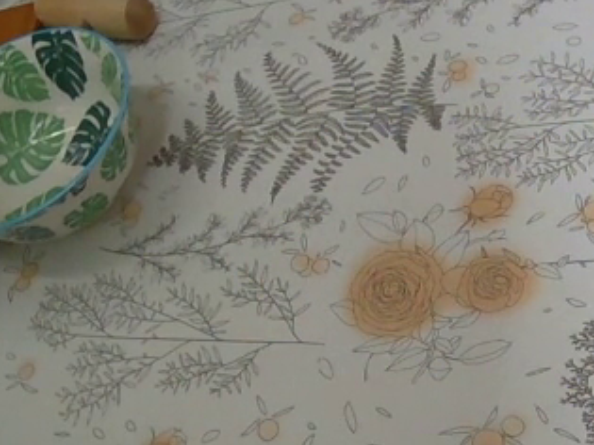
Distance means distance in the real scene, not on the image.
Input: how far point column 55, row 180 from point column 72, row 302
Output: 7.4 cm
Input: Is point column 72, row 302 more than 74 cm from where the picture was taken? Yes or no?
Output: no
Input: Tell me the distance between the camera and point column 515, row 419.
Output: 26.1 cm
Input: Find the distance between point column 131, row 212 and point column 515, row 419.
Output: 22.4 cm
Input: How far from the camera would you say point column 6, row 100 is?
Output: 41.8 cm
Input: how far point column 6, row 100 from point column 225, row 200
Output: 13.7 cm
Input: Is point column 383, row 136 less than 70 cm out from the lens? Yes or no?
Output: yes
